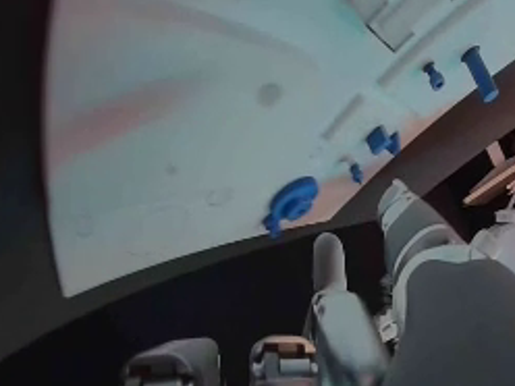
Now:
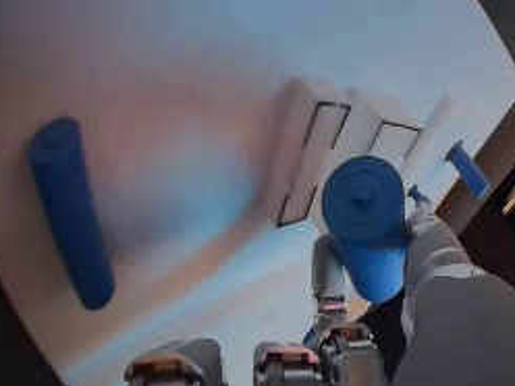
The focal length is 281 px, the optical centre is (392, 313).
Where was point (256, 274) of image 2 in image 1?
[280, 33]
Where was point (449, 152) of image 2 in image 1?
[466, 52]
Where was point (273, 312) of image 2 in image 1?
[265, 114]
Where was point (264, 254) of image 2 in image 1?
[299, 13]
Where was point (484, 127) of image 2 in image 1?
[494, 58]
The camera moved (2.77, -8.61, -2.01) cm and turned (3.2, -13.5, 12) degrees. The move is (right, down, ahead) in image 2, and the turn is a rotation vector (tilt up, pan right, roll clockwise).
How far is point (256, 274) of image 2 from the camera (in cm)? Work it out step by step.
Match in image 1: (280, 33)
Lens distortion: too large to triangulate
Estimated depth ≈ 16.0 cm
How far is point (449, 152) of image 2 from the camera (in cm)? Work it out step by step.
Match in image 1: (466, 52)
Lens distortion: too large to triangulate
Estimated depth ≈ 22.7 cm
